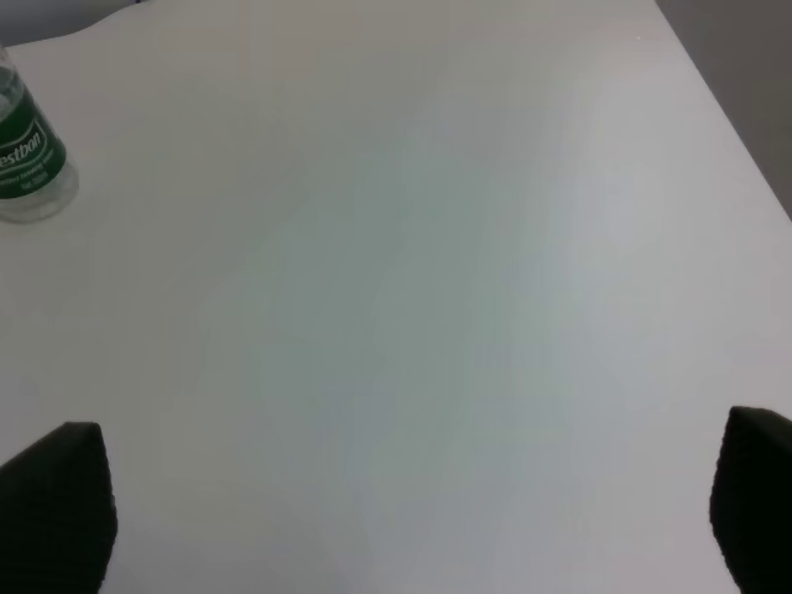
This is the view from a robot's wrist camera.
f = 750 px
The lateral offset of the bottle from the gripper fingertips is 178 mm left.
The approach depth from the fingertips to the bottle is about 290 mm.
